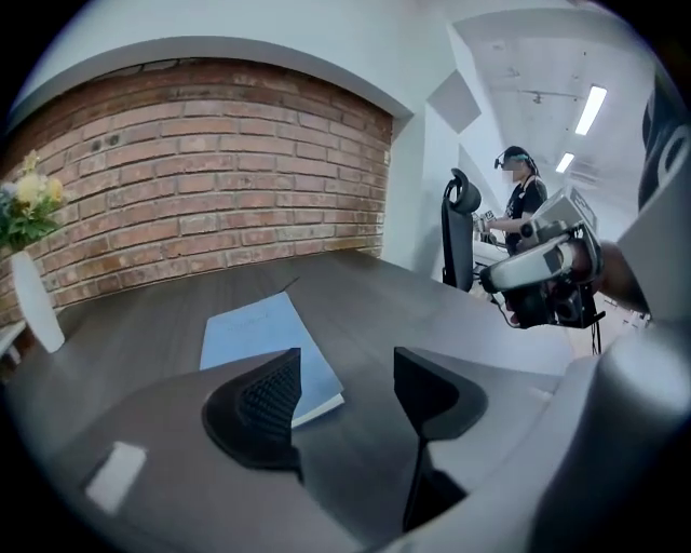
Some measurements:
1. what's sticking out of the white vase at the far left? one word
flowers
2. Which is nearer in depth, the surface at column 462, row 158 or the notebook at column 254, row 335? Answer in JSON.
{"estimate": "notebook at column 254, row 335"}
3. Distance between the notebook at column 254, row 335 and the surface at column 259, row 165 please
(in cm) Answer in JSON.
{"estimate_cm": 48.6}
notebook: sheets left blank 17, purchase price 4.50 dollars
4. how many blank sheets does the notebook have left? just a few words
17 blank sheets
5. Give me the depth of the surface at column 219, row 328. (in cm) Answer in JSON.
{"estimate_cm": 21.1}
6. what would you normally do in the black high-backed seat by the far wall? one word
sit
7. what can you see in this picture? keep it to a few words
notebook, table, brick wall, vase of flowers, chair, person, gripper
